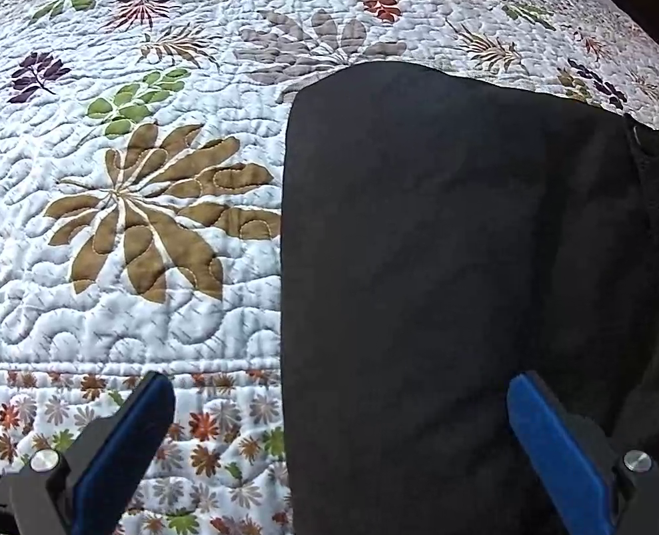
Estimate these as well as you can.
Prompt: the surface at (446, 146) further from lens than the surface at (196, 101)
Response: Nope.

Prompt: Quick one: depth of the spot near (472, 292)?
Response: 13.7 cm from the camera.

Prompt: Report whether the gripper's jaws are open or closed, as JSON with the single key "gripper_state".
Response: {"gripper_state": "open"}

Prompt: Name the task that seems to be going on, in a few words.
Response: Probably folding or picking up a dark garment

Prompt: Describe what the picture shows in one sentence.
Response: A gripper with two blue-padded fingers is over a piece of black fabric, possibly a garment, lying on a white quilt printed with colourful leaves and flowers.

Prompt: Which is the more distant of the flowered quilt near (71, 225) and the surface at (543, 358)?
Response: The flowered quilt near (71, 225), by depth.

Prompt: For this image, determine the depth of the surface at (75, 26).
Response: It's 32.3 cm away.

